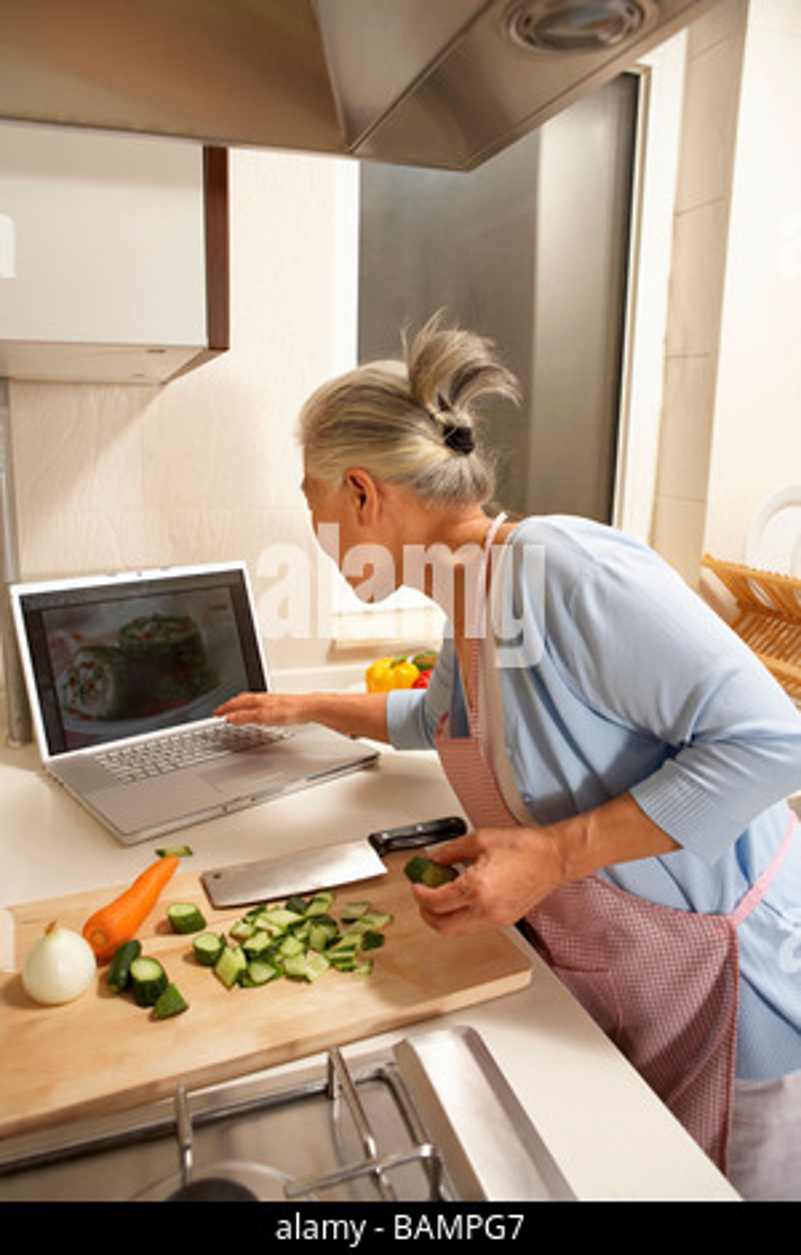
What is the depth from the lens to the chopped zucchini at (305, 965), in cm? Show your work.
Edges: (283, 967), (329, 967)
True span parallel to the image plane ≈ 3.8 cm
Span in pixels = 329 - 283 = 46 px
Focal length ≈ 890 px
Depth = focal length · true span / span in pixels = 890 · 3.8 / 46 = 73.5 cm
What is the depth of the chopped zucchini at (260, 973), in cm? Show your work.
Edges: (241, 973), (280, 973)
True span parallel to the image plane ≈ 3.2 cm
Span in pixels = 280 - 241 = 39 px
Depth = focal length · true span / span in pixels = 890 · 3.2 / 39 = 73.0 cm
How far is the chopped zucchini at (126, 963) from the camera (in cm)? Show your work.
Edges: (133, 939), (113, 992)
True span parallel to the image plane ≈ 4.6 cm
Span in pixels = √((133 - 113)² + (992 - 939)²) = 57 px
Depth = focal length · true span / span in pixels = 890 · 4.6 / 57 = 71.8 cm
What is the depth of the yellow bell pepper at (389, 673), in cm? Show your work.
Edges: (364, 679), (419, 670)
True span parallel to the image plane ≈ 9.2 cm
Span in pixels = √((419 - 364)² + (679 - 670)²) = 56 px
Depth = focal length · true span / span in pixels = 890 · 9.2 / 56 = 146.2 cm
